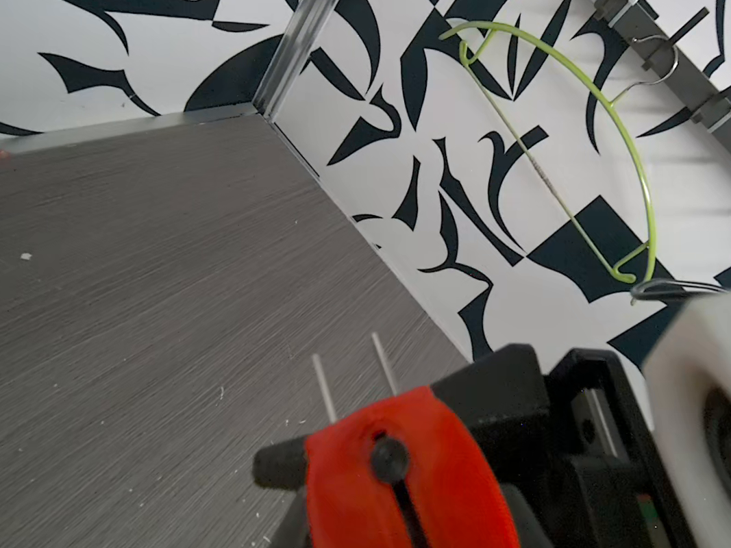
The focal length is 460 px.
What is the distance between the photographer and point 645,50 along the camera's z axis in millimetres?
495

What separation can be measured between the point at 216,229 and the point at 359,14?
14.87 inches

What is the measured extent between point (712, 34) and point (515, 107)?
0.231 meters

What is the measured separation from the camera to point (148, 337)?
0.476 meters

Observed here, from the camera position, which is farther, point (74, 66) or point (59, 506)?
point (74, 66)

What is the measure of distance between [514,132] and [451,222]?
0.542ft

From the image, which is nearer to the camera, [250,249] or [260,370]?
[260,370]

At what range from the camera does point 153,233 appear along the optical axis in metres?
0.542

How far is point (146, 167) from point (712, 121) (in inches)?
26.36

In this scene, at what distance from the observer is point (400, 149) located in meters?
0.735

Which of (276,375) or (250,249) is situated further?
(250,249)

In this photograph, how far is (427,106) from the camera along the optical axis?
0.686 meters

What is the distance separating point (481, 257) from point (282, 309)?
1.082 feet

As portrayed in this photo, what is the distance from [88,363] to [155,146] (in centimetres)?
29.1

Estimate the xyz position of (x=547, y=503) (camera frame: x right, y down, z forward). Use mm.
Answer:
(44, 52, 110)

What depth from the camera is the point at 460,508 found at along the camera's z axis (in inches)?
2.95

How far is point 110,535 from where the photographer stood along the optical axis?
14.86 inches

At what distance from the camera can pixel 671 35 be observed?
49.2 centimetres

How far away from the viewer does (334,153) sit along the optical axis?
80.7 centimetres

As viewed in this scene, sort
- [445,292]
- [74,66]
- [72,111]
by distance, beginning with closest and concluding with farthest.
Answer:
[74,66], [72,111], [445,292]

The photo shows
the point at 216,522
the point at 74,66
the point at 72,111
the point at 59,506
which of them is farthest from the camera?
the point at 72,111

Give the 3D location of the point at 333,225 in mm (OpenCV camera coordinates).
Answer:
(-46, -73, 727)

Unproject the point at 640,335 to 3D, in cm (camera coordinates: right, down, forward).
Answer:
(39.8, 8.2, 63.5)
